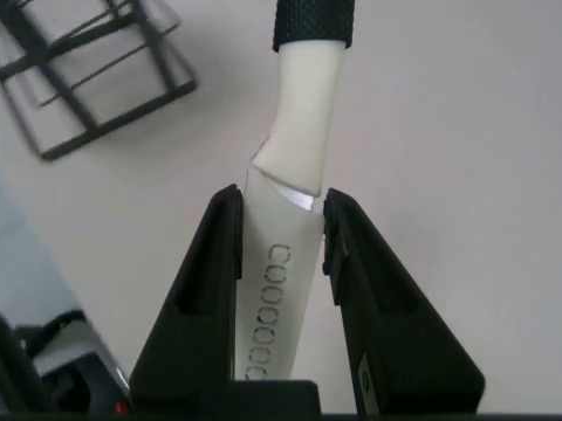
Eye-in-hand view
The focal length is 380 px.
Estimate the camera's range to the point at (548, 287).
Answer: The point at (548, 287) sits about 234 mm away.
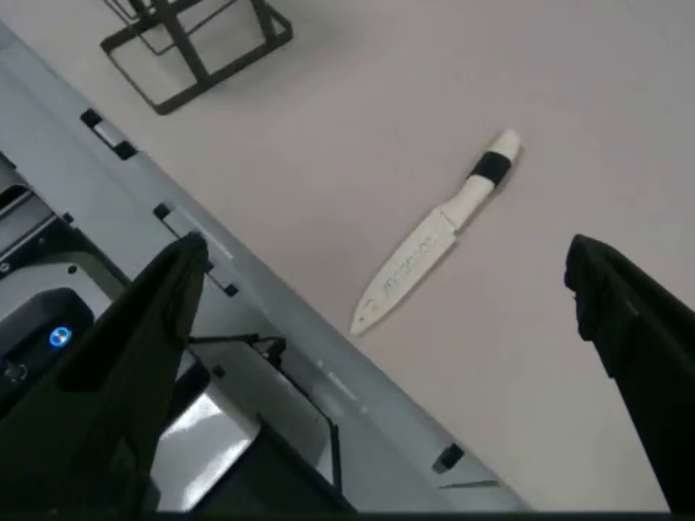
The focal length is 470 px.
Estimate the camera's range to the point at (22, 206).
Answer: The point at (22, 206) sits about 407 mm away.
